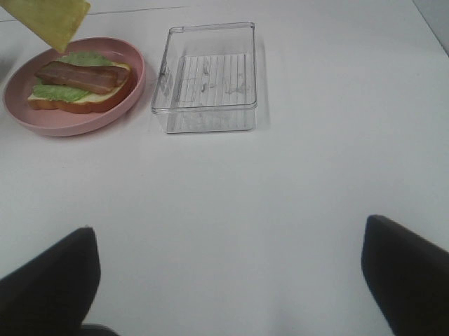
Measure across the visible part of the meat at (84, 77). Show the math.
True size: about 13.3 cm
Opposite edges: (35, 73), (122, 81)
Size in the image = sqrt((122 - 35)^2 + (81 - 73)^2) = 87 px
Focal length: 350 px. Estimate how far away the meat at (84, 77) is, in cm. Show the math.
Depth = focal length * true size / size in the image = 350 * 13.3 / 87 = 53.5 cm
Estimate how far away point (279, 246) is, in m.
0.35
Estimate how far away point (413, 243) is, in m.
0.10
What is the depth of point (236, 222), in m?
0.37
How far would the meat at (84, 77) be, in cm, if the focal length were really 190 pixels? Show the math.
Depth = focal length * true size / size in the image = 190 * 13.3 / 87 = 29.0 cm
